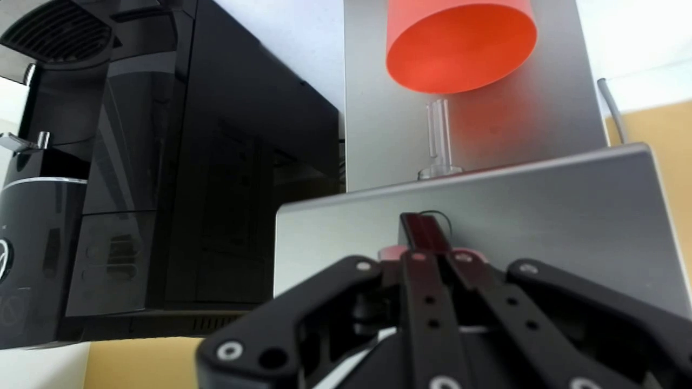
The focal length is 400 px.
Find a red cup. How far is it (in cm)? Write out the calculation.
Pixel: (460, 41)
Edges: (386, 46), (534, 46)
Apparent size = 534 - 386 = 148 px
Actual size: about 8.6 cm
Distance = focal length * actual size / apparent size = 400 * 8.6 / 148 = 23.2 cm
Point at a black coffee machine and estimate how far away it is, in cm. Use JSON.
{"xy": [176, 138], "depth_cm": 34.8}
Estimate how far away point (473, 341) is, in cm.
9.2
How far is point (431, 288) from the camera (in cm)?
10.2
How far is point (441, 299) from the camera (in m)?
0.098
